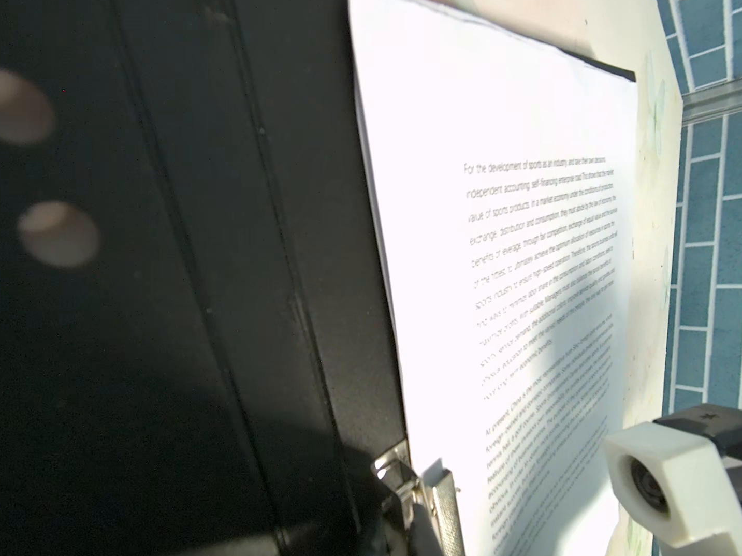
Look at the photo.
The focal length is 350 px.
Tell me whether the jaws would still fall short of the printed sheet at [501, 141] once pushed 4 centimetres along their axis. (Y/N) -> Y.
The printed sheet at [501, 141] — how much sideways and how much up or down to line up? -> 4.2 centimetres to the right / 8.4 centimetres up.
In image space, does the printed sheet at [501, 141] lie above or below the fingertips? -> Above.
